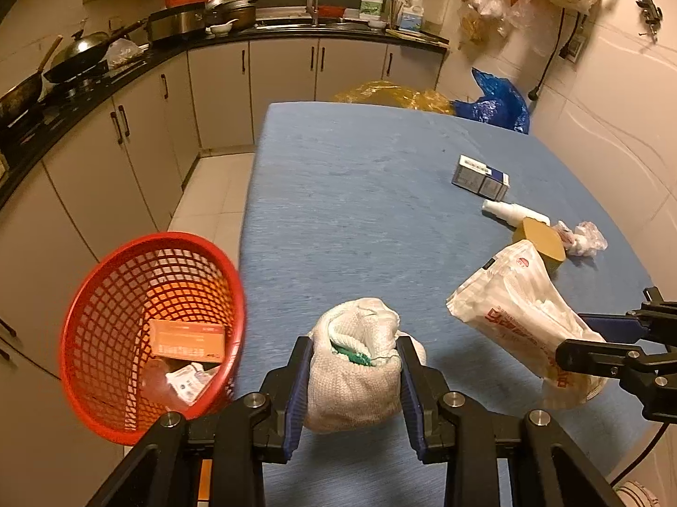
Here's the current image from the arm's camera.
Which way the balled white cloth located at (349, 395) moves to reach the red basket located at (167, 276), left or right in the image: left.
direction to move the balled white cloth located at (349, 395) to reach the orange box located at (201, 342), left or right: left
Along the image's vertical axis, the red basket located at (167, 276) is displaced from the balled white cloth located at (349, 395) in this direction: up.
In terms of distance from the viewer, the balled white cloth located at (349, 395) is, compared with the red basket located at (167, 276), closer.
